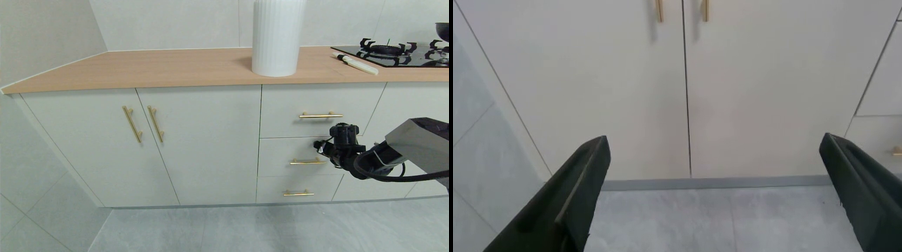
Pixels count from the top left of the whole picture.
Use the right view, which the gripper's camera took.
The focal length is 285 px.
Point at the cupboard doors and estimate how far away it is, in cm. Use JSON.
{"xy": [766, 76], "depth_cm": 64.1}
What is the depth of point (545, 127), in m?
0.72
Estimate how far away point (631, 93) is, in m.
0.66
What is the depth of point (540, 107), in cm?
67.6
